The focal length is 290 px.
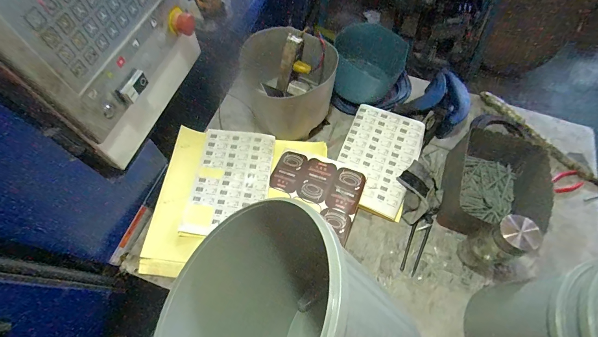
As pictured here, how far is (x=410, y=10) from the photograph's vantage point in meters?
1.672

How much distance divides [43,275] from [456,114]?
933mm

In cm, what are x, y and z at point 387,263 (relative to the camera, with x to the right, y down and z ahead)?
(20.2, 21.6, 66.6)

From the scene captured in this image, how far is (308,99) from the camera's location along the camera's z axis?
2.225ft

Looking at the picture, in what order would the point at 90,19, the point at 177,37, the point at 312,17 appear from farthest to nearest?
the point at 312,17 → the point at 177,37 → the point at 90,19

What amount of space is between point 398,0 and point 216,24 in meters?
1.217

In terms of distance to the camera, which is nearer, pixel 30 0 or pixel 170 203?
pixel 30 0

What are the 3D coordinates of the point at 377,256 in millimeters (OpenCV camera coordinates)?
(179, 203, 672)

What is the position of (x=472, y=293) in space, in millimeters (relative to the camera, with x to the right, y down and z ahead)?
(379, 272, 639)

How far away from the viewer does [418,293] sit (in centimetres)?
63.6

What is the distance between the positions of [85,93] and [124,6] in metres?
0.148

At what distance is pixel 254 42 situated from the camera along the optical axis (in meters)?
0.708

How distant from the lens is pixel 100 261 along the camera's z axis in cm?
58.9

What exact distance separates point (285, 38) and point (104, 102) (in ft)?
1.424

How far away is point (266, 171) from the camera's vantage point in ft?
2.433

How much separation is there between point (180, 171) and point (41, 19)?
422 millimetres

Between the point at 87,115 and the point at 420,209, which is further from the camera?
the point at 420,209

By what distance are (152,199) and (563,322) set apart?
30.15 inches

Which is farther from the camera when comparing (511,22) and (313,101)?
(511,22)

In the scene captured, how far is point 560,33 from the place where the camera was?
136.6cm

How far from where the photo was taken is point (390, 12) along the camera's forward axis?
1.752 m

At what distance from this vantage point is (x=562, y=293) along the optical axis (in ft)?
1.312

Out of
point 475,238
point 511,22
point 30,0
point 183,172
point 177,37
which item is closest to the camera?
point 30,0
